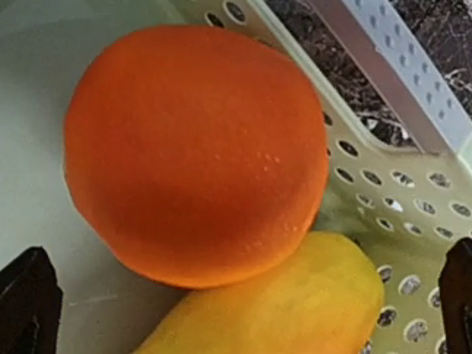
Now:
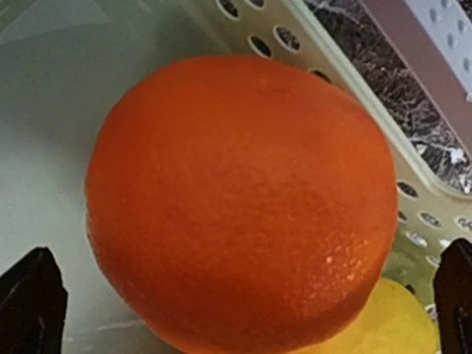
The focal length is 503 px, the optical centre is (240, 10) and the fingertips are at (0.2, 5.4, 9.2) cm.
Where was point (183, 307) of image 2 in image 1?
[139, 220]
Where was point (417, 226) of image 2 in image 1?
[363, 186]
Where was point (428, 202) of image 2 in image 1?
[368, 159]
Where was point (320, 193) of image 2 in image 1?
[250, 122]
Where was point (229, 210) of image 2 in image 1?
[174, 132]
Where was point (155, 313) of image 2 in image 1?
[116, 230]
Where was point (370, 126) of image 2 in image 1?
[297, 75]
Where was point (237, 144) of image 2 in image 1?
[183, 83]
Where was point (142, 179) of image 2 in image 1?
[106, 111]
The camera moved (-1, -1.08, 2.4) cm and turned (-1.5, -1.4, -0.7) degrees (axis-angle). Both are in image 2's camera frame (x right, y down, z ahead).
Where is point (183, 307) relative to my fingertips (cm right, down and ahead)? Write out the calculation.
Same point in image 1: (139, 220)
Lens distortion: too large to triangulate
Estimated depth ≈ 8.2 cm
Right of the camera ≈ -1.1 cm
Down from the camera ≈ 5.6 cm
From the fingertips = (right, down, depth) - fingertips = (-1.1, 5.6, 8.2) - (0.2, 5.4, 9.2) = (-1.3, 0.2, -1.0) cm
If I closed now, would that point be between the fingertips? yes
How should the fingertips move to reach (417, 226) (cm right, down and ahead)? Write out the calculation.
Same point in image 1: (363, 186)
Lens distortion: too large to triangulate
Estimated depth ≈ 14.5 cm
Right of the camera ≈ 5.7 cm
Down from the camera ≈ 6.9 cm
From the fingertips = (right, down, depth) - fingertips = (5.7, 6.9, 14.5) - (0.2, 5.4, 9.2) = (5.5, 1.5, 5.3) cm
If I closed now, would that point be between the fingertips? no
